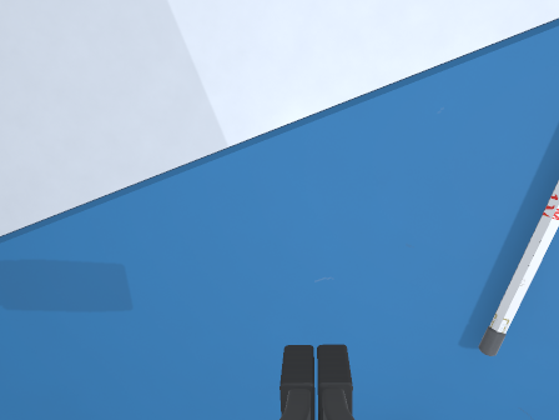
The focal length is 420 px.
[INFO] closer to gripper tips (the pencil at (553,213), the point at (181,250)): The point at (181,250).
